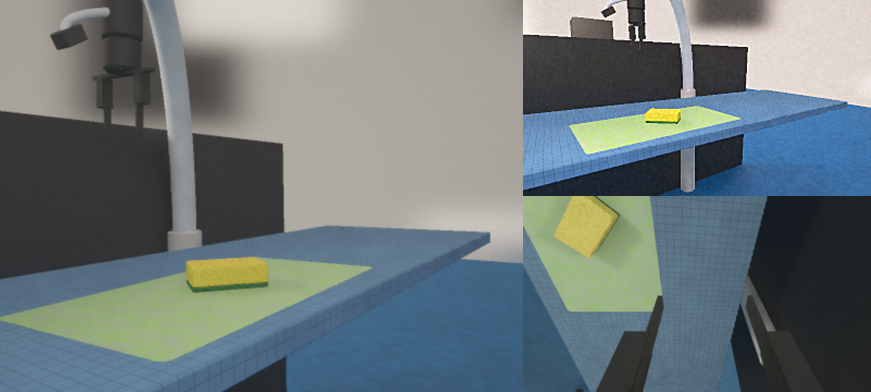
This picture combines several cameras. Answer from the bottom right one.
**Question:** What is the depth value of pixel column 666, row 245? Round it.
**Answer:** 35 centimeters

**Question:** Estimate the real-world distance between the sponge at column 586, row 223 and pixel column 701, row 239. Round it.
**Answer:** 21 centimeters

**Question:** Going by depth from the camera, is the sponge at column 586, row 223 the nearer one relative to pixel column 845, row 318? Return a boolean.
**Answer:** True

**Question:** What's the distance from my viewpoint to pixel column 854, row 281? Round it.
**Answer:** 33 centimeters

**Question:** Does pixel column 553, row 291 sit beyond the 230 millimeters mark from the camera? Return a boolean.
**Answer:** True

